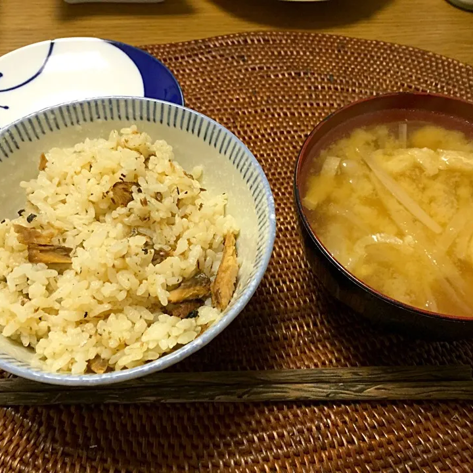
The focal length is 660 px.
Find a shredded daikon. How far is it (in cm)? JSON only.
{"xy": [402, 196], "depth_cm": 23.7}
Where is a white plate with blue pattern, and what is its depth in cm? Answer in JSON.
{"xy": [55, 83], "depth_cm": 32.1}
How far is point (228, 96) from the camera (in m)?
0.312
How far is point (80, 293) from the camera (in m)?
0.208
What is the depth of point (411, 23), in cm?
36.6
